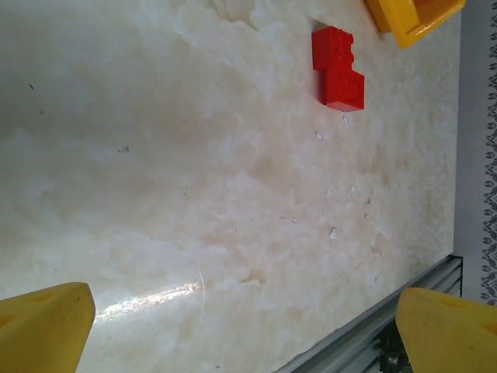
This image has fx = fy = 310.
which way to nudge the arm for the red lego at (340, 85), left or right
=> I'm going with right.
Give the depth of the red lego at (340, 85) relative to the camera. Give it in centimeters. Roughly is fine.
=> Somewhere near 26 cm.
